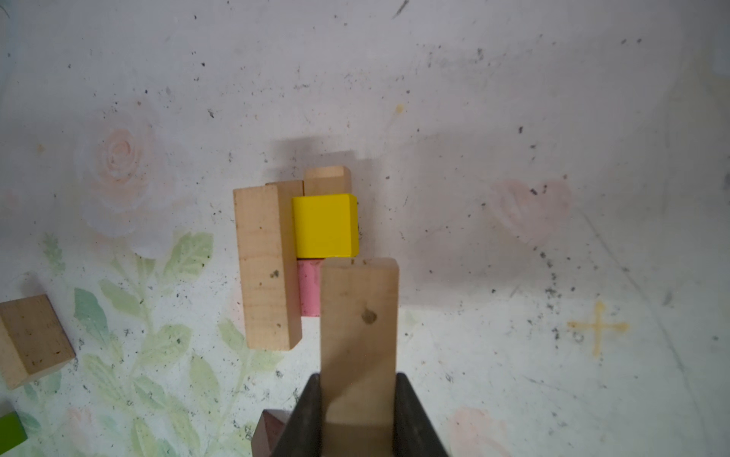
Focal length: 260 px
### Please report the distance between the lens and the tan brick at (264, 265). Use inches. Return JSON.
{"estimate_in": 4.9}

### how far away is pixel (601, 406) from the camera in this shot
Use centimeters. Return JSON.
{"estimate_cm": 13.3}

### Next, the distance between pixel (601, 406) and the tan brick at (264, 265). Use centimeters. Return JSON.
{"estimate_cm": 18.6}

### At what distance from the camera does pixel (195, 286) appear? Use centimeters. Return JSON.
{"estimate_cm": 18.8}

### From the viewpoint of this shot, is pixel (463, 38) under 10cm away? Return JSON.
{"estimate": false}

